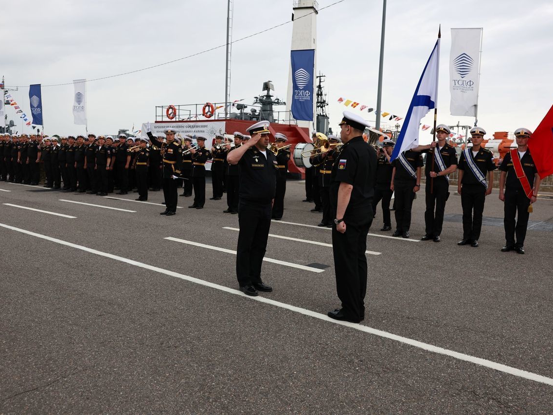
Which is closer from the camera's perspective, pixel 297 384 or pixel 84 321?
pixel 297 384

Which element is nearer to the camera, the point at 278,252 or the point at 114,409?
the point at 114,409

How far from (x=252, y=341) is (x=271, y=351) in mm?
261

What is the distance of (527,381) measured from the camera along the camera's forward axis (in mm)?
3264

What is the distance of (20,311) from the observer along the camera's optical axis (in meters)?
4.56

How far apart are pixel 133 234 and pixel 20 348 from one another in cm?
501

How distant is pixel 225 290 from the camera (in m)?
5.32

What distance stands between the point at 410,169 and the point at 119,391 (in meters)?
7.30

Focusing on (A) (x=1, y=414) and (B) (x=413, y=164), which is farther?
(B) (x=413, y=164)

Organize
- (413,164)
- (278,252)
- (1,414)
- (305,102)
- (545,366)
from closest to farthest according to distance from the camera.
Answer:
(1,414)
(545,366)
(278,252)
(413,164)
(305,102)

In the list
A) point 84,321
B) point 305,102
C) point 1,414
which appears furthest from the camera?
point 305,102

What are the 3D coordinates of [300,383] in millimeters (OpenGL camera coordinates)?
(166, -1227, -3205)

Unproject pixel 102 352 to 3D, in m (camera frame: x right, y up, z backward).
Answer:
(-1.38, -1.15, -3.67)

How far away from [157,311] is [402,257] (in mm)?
4112

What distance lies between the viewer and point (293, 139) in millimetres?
24643

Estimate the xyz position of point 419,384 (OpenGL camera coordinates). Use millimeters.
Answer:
(1001, -1239, -3203)

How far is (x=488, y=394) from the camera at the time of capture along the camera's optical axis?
309 cm

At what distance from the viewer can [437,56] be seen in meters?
8.31

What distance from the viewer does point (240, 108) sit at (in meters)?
27.5

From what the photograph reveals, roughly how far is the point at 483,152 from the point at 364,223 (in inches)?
193

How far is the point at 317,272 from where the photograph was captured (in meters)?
6.18

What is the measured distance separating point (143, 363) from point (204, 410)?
829mm

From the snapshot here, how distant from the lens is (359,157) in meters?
4.14
